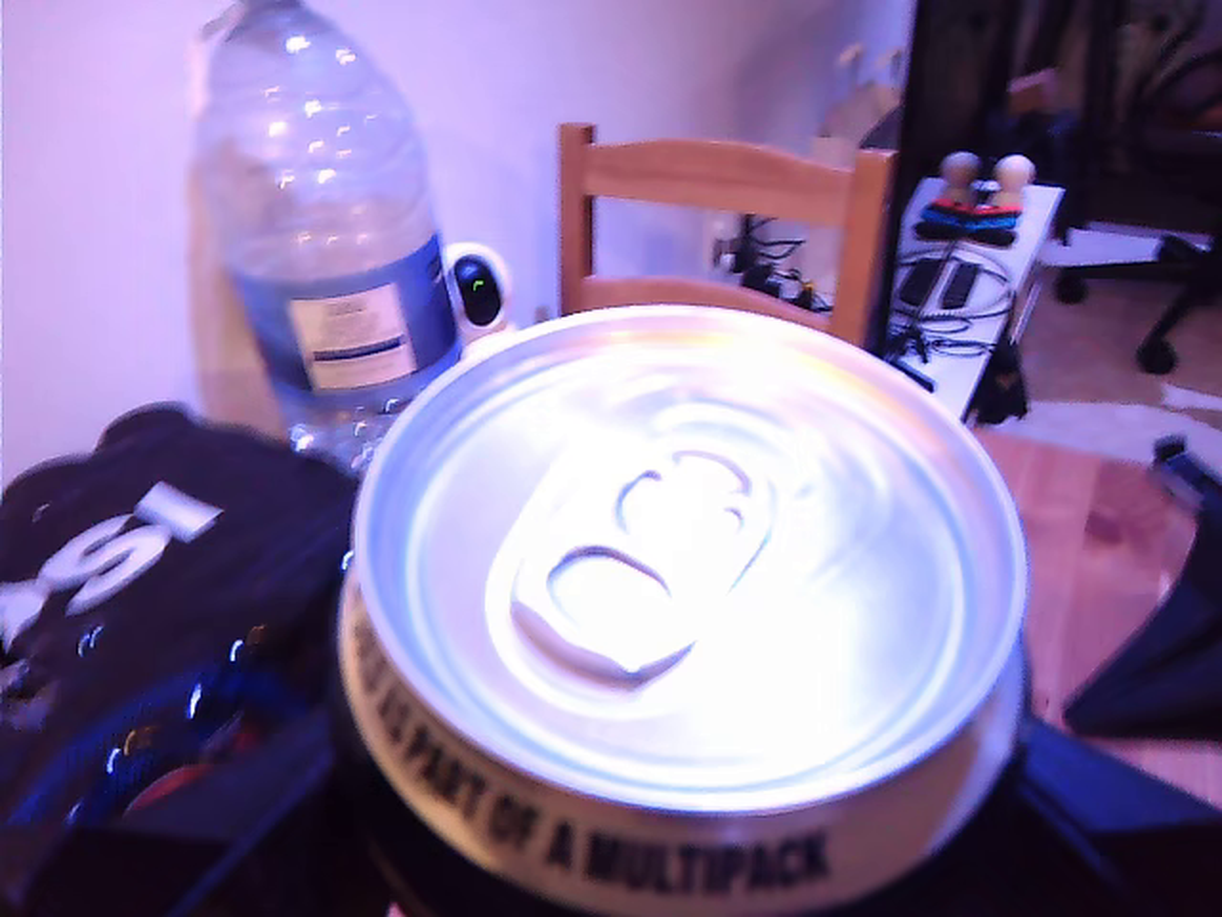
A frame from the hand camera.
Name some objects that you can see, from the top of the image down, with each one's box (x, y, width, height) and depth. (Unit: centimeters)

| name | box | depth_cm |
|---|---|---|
| clear plastic water bottle | [197, 0, 263, 472] | 55.5 |
| black office chair | [1056, 50, 166, 324] | 192.4 |
| wooden chair | [559, 124, 335, 222] | 79.0 |
| white security camera | [443, 243, 69, 110] | 74.8 |

